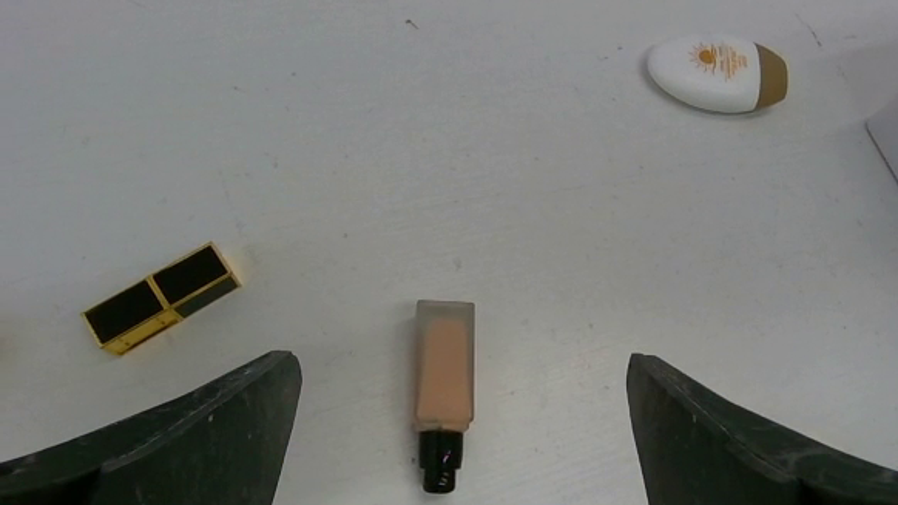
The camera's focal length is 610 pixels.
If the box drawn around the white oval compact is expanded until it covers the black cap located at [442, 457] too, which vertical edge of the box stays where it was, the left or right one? right
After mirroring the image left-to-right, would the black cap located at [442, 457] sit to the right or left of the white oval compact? right
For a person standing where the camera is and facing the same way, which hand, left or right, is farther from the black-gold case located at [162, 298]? right
